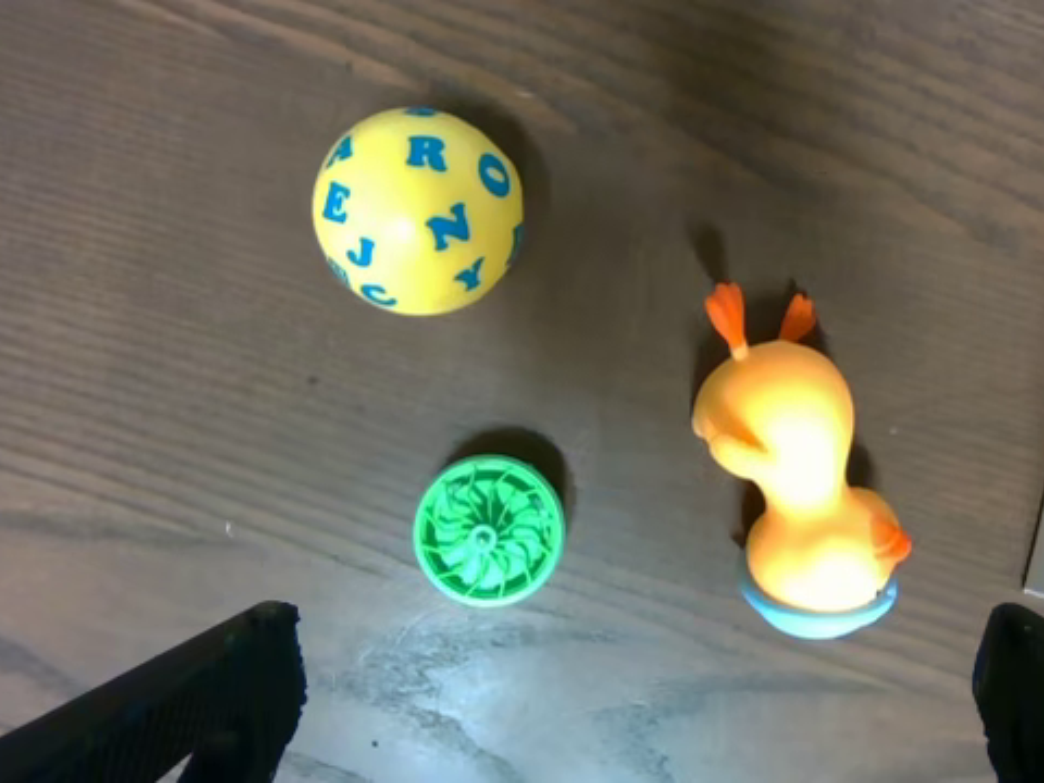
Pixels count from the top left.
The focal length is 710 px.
Width across the green round toy at (488, 527), please.
Options: 5 centimeters | 3 centimeters
5 centimeters
depth from camera for the yellow letter ball at (418, 209)
Options: 20 centimeters | 38 centimeters
20 centimeters
How far does the green round toy at (488, 527) lie from the point of view of this shot?
Options: 13 centimeters | 7 centimeters | 4 centimeters | 24 centimeters
24 centimeters
